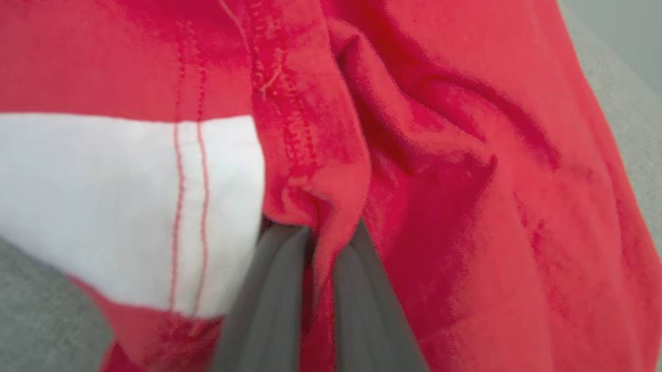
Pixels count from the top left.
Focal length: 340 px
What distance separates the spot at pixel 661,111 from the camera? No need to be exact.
Around 16 cm
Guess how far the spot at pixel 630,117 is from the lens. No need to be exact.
Around 15 cm
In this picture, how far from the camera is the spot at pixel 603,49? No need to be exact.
Around 16 cm
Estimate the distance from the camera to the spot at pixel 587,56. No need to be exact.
Around 15 cm
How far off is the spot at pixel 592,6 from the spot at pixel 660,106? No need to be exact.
Around 6 cm
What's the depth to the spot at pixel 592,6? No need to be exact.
Around 16 cm
